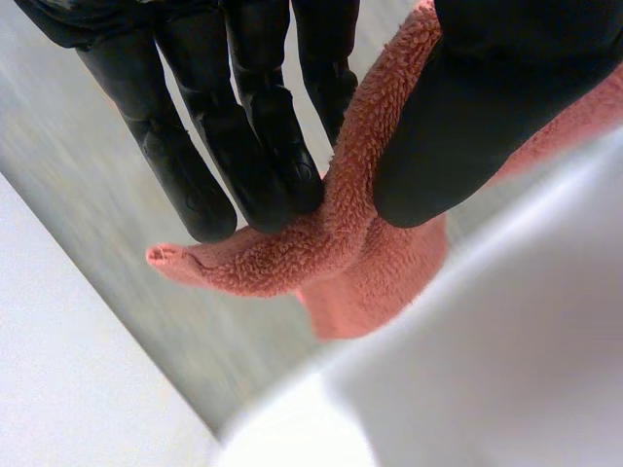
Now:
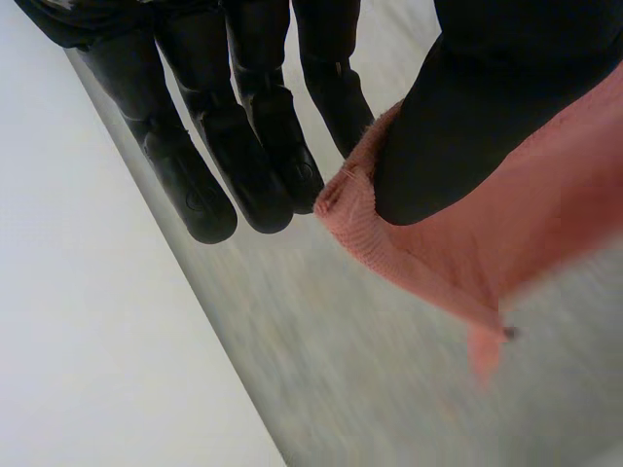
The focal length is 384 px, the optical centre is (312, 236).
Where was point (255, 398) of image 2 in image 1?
[109, 301]
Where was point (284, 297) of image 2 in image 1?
[128, 207]
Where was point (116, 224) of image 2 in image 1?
out of view
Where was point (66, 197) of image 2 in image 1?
out of view
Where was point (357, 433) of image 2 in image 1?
[206, 318]
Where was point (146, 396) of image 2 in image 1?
out of view
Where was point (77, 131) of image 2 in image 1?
out of view
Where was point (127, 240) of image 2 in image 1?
out of view
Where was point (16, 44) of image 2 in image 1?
out of view
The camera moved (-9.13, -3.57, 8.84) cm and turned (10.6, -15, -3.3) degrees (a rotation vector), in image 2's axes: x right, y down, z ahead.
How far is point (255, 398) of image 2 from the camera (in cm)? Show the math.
Same point in image 1: (109, 301)
Lens distortion: small
Corrected for the turn = (109, 301) rotated by (-10.6, 15, 3.3) degrees = (213, 359)
Shift in x = 213 - 255 = -42 px
Pixels from centre = 213 - 312 = -99 px
Depth = (focal length * move right - pixels from centre * move ahead) / shift = (384 * (-9.13) - (-99) * 8.84) / (-42) = (-3505.92 - (-875.16)) / (-42) = -2630.76 / (-42) = 62.6 cm
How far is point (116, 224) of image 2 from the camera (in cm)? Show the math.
Same point in image 1: out of view, so can't triangulate
Depth by eye ~ 61.8 cm
